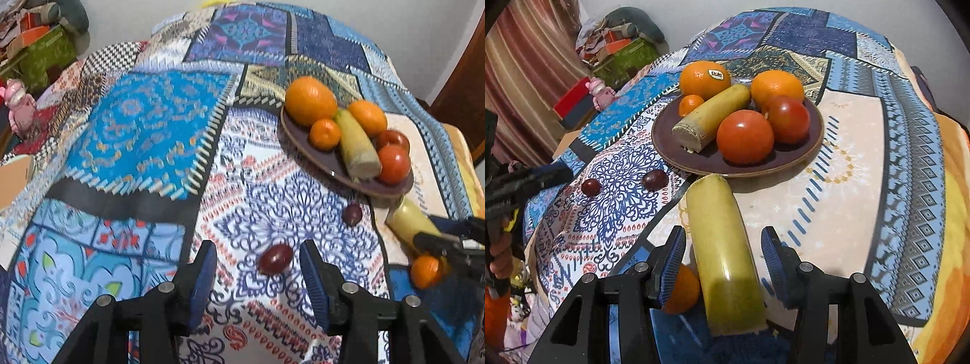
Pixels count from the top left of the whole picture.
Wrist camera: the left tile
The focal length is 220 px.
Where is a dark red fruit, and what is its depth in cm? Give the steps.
Pixel: (275, 258)
Endpoints: (261, 274), (289, 245)
Apparent size = sqrt((289 - 261)^2 + (274 - 245)^2) = 40 px
Physical size: about 2.9 cm
Distance from the camera = focal length * physical size / apparent size = 220 * 2.9 / 40 = 15.9 cm
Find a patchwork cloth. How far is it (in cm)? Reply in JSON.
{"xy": [145, 145], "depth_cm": 20.4}
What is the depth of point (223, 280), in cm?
14.0
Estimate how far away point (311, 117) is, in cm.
23.9
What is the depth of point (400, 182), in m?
0.23
